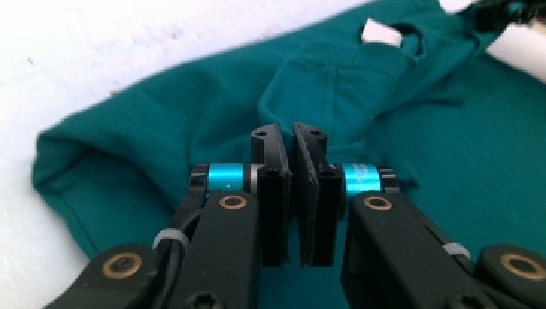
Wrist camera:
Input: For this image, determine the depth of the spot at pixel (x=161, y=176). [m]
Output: Roughly 0.148 metres from the viewpoint.
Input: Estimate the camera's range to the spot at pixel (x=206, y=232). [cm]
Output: Estimated at 6.3 centimetres.
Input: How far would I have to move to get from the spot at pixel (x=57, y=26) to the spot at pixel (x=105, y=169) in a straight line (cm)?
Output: I get 13.3 centimetres.
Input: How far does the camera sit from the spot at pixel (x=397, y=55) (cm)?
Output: Roughly 22.9 centimetres.
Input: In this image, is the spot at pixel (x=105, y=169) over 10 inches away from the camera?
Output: No
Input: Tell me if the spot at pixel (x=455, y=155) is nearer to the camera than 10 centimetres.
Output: No
